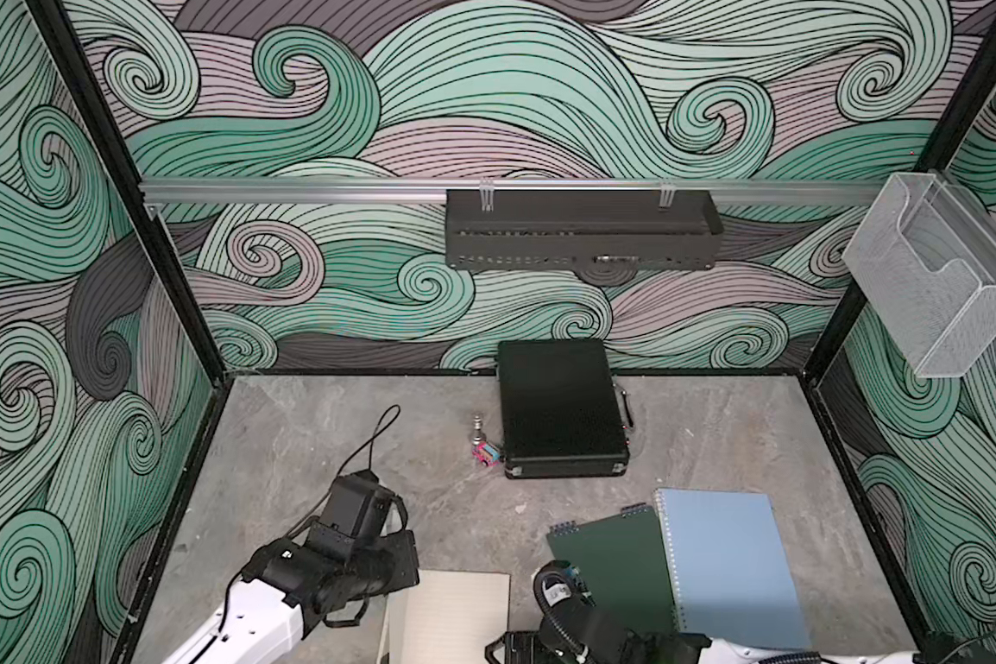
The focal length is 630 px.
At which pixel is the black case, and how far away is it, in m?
(558, 401), 1.118 m
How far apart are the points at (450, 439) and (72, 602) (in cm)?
61.2
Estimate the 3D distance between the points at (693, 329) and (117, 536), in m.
1.059
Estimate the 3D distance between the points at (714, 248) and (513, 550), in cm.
54.4
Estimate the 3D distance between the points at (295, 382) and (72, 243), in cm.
45.2
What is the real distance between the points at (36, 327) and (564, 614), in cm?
73.4
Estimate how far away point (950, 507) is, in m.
0.923
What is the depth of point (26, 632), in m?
0.770
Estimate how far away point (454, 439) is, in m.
1.140
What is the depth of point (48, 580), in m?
0.806
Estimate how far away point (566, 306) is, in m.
1.172
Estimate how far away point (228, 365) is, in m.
1.274
